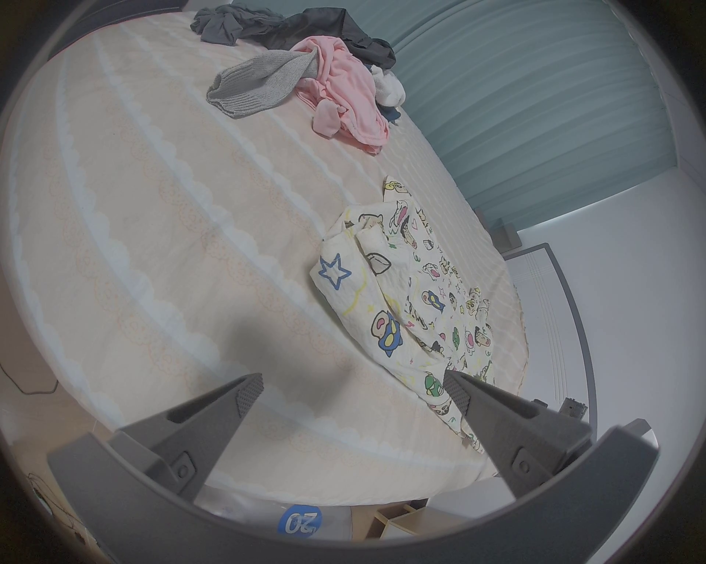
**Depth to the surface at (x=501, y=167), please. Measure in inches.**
Around 41.4 inches

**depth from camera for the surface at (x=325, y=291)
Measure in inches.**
Around 5.7 inches

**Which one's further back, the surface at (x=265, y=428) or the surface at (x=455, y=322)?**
The surface at (x=455, y=322)

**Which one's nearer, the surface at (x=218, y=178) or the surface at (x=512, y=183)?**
The surface at (x=218, y=178)

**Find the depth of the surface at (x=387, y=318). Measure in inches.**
Around 6.6 inches

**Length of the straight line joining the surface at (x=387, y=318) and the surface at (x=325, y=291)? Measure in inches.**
Around 2.4 inches

